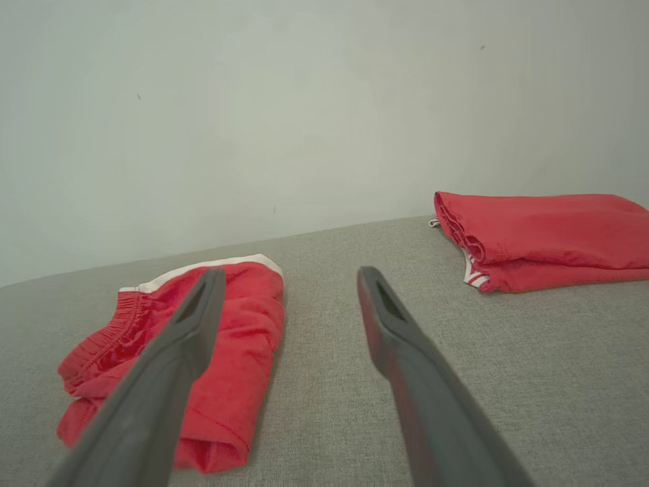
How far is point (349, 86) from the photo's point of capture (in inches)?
22.54

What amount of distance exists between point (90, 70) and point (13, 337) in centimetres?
47.0

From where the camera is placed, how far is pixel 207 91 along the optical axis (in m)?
0.574

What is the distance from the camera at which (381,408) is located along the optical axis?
208 millimetres

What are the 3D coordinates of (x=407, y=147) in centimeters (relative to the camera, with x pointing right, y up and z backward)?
(14.5, 16.9, -60.7)

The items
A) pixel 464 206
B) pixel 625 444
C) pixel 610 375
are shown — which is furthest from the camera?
pixel 464 206

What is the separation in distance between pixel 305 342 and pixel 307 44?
1.611 feet

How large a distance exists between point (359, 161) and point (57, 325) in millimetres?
519

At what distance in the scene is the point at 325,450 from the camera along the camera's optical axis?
18.8cm

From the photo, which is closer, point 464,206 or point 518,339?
point 518,339

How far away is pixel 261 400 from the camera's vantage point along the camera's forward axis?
0.689 feet

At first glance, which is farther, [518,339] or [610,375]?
[518,339]

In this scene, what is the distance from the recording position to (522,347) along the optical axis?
0.235m

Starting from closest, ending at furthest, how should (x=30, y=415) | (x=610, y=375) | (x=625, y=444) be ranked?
(x=625, y=444)
(x=610, y=375)
(x=30, y=415)

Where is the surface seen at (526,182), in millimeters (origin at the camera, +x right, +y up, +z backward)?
(365, 109, -627)

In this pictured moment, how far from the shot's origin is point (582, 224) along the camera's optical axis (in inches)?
12.62

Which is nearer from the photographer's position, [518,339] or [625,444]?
[625,444]

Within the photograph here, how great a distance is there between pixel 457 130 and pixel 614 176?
306 millimetres

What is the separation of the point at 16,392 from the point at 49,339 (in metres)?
0.074

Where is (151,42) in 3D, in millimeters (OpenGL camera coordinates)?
(-289, 336, -546)

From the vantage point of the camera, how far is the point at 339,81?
56.9 cm

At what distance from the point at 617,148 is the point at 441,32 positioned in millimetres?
372

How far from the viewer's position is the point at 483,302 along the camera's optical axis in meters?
0.280
